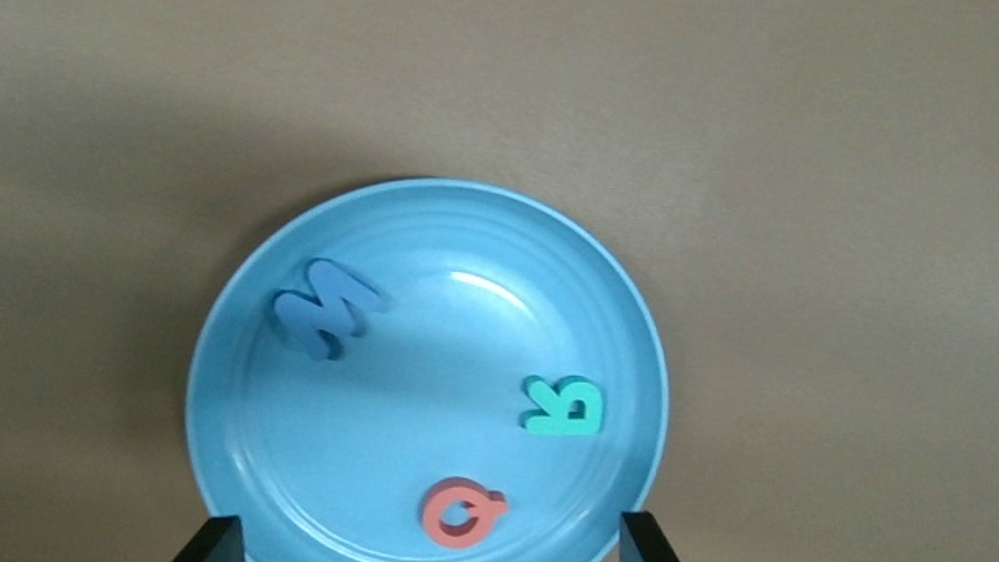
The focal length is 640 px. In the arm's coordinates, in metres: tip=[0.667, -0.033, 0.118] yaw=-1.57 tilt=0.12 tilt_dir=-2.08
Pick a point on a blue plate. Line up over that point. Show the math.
Blue plate: pixel (422, 402)
Spot straight below the gripper: (419, 380)
Offset right in the image ≈ 0.001 m
Offset up in the image ≈ -0.010 m
Image right, in the arm's axes = (cos(yaw), sin(yaw)) = (cos(-1.57), sin(-1.57)) = (0.001, -1.000)
Image up, in the arm's axes = (-sin(yaw), cos(yaw)) = (1.000, 0.001)
Move = offset right × image right + offset up × image up = 0.001 × (0.001, -1.000) + (-0.010) × (1.000, 0.001) = (-0.010, -0.001) m
New position = tip + move = (0.667, -0.033) + (-0.010, -0.001) = (0.657, -0.034) m
Distance to move = √((-0.010)² + (-0.001)²) = 0.010 m
Lined up before moving (within 0.02 m)? 0.010 < 0.02, so yes
